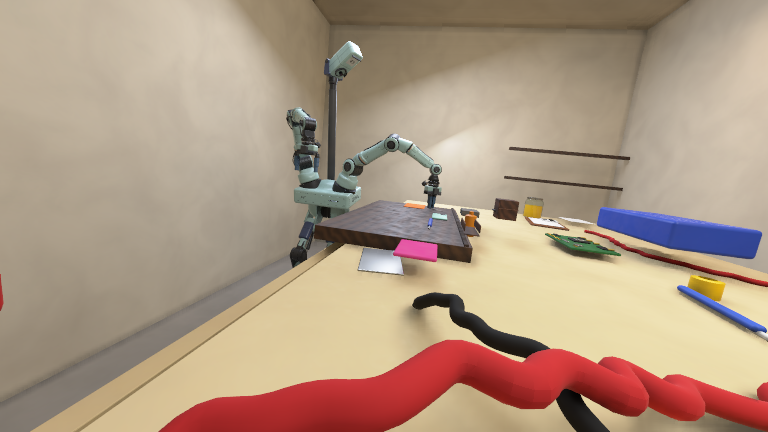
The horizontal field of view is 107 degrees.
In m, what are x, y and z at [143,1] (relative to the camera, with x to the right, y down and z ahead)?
(-1.142, -1.019, 1.351)

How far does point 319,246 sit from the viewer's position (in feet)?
11.47

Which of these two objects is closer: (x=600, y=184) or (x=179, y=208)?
(x=179, y=208)

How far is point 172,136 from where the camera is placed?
1.58 metres

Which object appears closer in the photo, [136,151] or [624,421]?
[624,421]

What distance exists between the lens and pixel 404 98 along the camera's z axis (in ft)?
10.69

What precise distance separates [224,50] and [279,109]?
70.9cm

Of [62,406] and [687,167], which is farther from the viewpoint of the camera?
[687,167]

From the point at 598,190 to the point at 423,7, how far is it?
2588mm

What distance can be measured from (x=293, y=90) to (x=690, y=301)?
9.734 feet

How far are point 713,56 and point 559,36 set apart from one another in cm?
125.0

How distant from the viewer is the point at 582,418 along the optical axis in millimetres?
242

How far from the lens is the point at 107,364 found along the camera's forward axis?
1.29m

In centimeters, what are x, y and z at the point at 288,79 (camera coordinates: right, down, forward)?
(-88.1, -126.0, 262.6)

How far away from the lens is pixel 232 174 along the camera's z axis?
2.08m

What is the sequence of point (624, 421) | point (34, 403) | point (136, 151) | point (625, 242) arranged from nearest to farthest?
1. point (624, 421)
2. point (34, 403)
3. point (136, 151)
4. point (625, 242)

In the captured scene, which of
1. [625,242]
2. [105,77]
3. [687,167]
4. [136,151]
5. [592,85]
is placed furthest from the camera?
[592,85]

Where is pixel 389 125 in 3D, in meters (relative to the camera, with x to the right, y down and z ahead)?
(0.064, -1.060, 3.332)

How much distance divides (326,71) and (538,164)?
96.75 inches

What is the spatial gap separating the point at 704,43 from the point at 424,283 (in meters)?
3.02

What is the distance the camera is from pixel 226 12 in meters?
1.83

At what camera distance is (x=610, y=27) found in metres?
2.77

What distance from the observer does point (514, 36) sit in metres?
2.96
